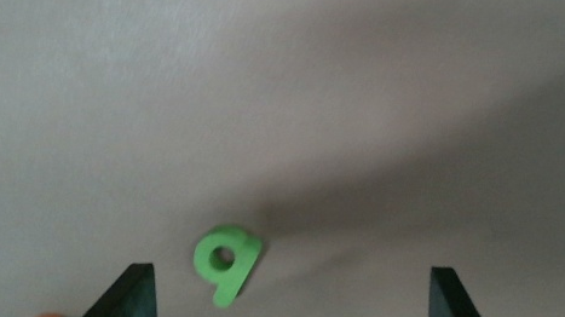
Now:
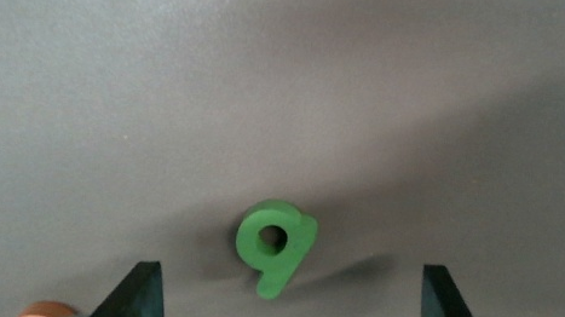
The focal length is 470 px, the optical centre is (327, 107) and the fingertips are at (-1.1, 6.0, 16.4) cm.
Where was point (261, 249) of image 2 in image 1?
[214, 266]
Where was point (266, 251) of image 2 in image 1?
[218, 267]
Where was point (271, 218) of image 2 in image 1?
[221, 240]
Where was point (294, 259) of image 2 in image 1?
[241, 274]
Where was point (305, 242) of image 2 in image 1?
[249, 260]
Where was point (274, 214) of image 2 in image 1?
[222, 237]
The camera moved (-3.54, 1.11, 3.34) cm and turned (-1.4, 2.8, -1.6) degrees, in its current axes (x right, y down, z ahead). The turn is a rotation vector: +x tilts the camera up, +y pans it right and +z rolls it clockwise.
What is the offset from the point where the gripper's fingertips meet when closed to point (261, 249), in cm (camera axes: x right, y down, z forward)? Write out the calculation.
Same point in image 1: (214, 266)
Lens distortion: small
Without the rotation = (214, 266) rotated by (1.4, -2.8, 1.6) degrees = (186, 252)
Disparity in x = 186 - 261 = -75 px
Pixels from centre = 186 - 327 = -141 px
Depth = (focal length · move right - pixels from centre · move ahead) / disparity = (470 · (-3.54) - (-141) · 3.34) / (-75) = (-1663.8 - (-470.94)) / (-75) = -1192.86 / (-75) = 15.9 cm
Right of the camera = (x - centre x) · depth / focal length = (261 - 327) · 15.9 / 470 = -2.2 cm
Down from the camera = (y - centre y) · depth / focal length = (249 - 107) · 15.9 / 470 = 4.8 cm
Offset = (right, down, depth) - fingertips = (-2.2, 4.8, 15.9) - (-1.1, 6.0, 16.4) = (-1.1, -1.2, -0.5) cm
Between the fingers? maybe
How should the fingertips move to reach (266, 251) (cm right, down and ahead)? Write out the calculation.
Same point in image 1: (218, 267)
Lens distortion: small
Without the rotation = (218, 267) rotated by (1.4, -2.8, 1.6) degrees = (190, 253)
Disparity in x = 190 - 266 = -76 px
Pixels from centre = 190 - 327 = -137 px
Depth = (focal length · move right - pixels from centre · move ahead) / disparity = (470 · (-3.54) - (-137) · 3.34) / (-76) = (-1663.8 - (-457.58)) / (-76) = -1206.22 / (-76) = 15.9 cm
Right of the camera = (x - centre x) · depth / focal length = (266 - 327) · 15.9 / 470 = -2.1 cm
Down from the camera = (y - centre y) · depth / focal length = (251 - 107) · 15.9 / 470 = 4.9 cm
Offset = (right, down, depth) - fingertips = (-2.1, 4.9, 15.9) - (-1.1, 6.0, 16.4) = (-1.0, -1.1, -0.5) cm
Between the fingers? maybe
